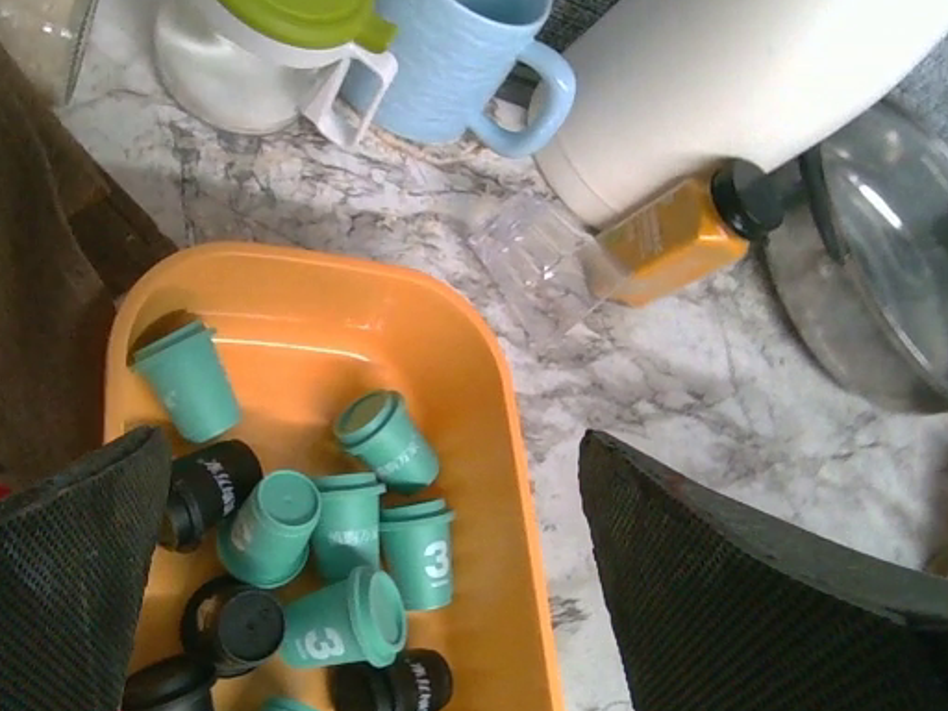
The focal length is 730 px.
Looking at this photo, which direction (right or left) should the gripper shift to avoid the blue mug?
Left
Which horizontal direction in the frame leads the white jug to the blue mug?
Left
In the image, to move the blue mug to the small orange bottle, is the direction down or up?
Down
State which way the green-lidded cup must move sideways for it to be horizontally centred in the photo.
Right
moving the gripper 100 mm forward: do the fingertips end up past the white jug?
No
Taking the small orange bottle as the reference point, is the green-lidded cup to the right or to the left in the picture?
Left
